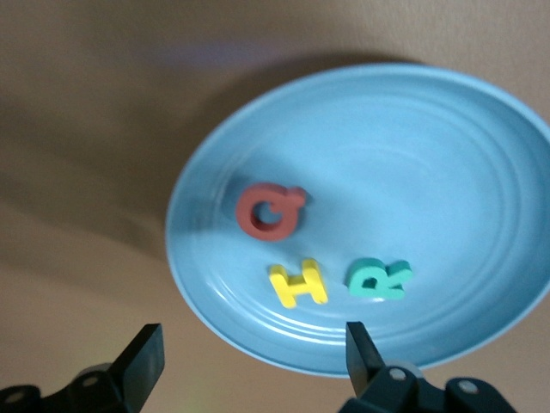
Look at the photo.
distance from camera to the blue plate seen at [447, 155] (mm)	154
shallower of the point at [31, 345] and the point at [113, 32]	point at [113, 32]
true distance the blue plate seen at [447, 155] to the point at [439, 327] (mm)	117
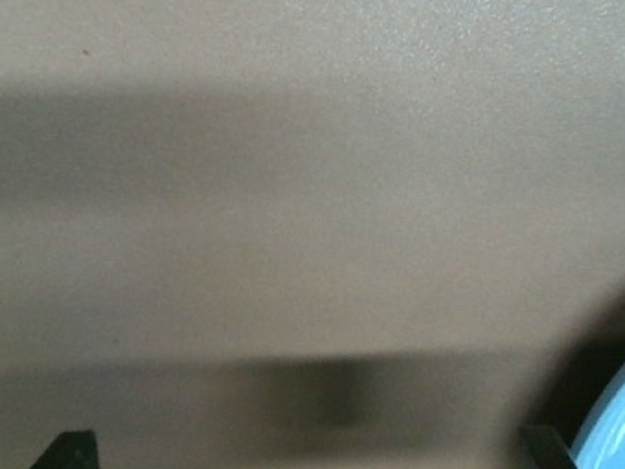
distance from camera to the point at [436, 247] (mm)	193
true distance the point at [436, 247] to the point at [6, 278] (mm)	113
